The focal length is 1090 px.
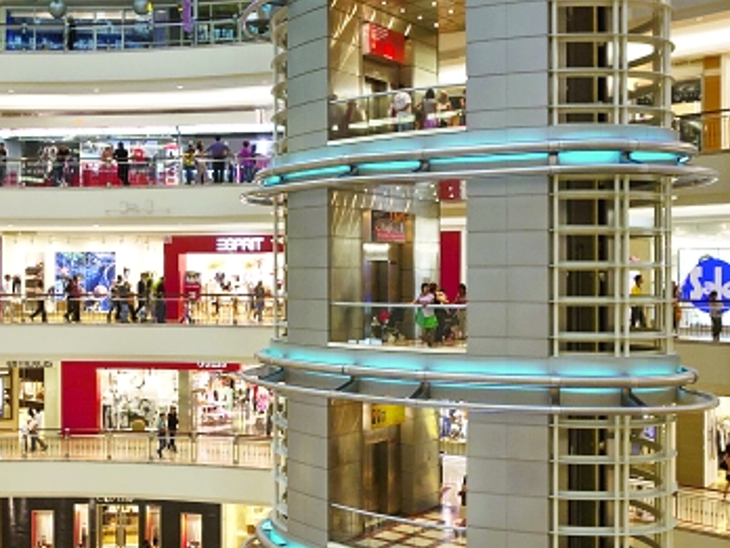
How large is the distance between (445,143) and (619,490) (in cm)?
483

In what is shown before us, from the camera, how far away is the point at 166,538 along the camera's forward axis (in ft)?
99.8

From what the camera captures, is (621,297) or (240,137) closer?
(621,297)

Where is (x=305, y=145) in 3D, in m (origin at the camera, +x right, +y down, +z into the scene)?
(-0.92, -1.90, 16.10)

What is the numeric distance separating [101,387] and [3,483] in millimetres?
6069

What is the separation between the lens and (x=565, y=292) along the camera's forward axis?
574 inches

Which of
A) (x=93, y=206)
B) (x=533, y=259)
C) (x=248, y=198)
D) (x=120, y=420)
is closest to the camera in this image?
(x=533, y=259)

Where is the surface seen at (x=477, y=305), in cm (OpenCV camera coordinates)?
(140, 39, 1450)

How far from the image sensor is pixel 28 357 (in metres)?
27.5

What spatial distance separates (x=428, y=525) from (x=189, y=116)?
72.2 ft

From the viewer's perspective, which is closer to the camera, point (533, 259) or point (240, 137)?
point (533, 259)

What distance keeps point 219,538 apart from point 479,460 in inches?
685

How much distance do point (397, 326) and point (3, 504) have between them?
17590mm

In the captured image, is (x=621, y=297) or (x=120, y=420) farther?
(x=120, y=420)

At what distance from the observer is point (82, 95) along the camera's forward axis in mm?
29503

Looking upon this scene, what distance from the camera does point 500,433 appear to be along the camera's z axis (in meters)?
14.4

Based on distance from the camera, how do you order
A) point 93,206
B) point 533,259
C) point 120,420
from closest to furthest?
point 533,259, point 93,206, point 120,420

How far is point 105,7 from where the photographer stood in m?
32.6

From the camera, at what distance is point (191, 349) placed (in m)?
27.1

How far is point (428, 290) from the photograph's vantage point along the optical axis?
1787cm

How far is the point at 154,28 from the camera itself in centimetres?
2867

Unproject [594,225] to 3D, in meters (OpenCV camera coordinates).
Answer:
(2.85, -0.63, 14.37)

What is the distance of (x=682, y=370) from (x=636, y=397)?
0.68 m
